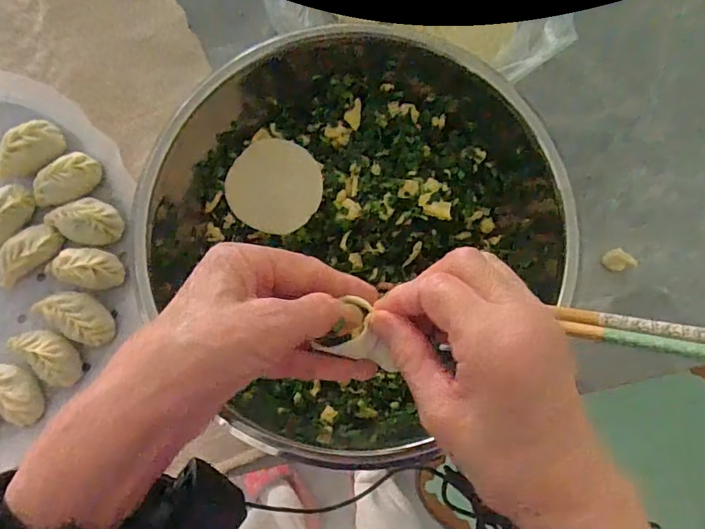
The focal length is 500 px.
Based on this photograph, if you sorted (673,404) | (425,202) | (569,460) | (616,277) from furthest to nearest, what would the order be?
1. (673,404)
2. (616,277)
3. (425,202)
4. (569,460)

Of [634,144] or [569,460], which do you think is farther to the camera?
[634,144]

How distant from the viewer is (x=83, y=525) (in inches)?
6.57

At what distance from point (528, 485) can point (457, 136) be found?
236 millimetres

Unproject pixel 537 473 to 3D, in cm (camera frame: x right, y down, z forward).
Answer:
(6.9, 7.8, 18.6)

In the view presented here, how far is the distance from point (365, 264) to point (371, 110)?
10.7 centimetres

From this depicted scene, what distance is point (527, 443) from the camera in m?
0.186

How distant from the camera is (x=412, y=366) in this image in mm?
217

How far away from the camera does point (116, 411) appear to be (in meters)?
0.169

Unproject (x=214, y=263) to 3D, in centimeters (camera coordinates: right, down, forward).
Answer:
(-5.8, 0.0, 21.0)

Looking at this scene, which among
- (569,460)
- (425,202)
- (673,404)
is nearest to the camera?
(569,460)

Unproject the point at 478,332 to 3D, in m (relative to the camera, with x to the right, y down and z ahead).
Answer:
(0.047, 0.025, 0.186)

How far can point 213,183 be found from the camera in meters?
0.339

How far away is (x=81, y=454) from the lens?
0.164 m

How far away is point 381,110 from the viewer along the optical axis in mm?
345

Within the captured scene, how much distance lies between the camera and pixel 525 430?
186 millimetres

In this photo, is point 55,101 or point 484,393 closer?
point 484,393

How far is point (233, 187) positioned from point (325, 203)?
6.5 centimetres

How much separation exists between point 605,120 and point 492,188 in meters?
0.132

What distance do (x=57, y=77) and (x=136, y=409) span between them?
1.063 ft

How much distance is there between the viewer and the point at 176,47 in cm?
38.9

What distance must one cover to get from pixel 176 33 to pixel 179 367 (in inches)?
12.36

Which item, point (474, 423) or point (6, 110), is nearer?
point (474, 423)
